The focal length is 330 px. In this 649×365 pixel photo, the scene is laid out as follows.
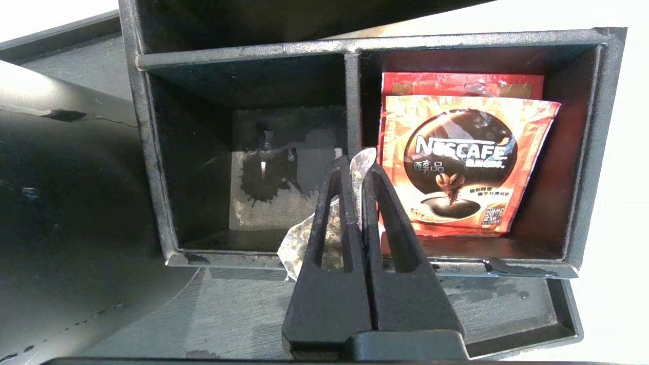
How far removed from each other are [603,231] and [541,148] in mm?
95

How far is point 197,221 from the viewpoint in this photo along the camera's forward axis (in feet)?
0.53

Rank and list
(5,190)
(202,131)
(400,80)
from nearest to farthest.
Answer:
(5,190), (400,80), (202,131)

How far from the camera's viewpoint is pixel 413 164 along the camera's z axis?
0.13 meters

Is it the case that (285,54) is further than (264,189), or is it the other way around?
(264,189)

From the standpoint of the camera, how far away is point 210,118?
17.2cm

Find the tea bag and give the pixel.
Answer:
(296, 247)

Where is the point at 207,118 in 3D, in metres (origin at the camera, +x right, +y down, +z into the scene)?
(-0.058, -0.032, 0.169)

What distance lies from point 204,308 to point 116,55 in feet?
0.53

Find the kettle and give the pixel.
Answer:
[63,202]

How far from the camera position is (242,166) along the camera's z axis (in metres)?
0.19

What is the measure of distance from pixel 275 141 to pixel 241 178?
2.9 centimetres

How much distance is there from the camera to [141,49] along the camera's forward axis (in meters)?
0.13

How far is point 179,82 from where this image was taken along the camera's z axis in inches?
5.60

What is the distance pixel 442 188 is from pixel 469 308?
0.09 m

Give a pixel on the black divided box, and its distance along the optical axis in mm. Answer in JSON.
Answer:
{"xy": [351, 48], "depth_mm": 116}

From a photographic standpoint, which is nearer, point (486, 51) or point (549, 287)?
point (486, 51)

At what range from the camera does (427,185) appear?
13.6 cm

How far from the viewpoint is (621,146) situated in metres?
0.18

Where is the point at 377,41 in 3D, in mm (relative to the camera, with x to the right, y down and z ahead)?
(18, -47, 113)
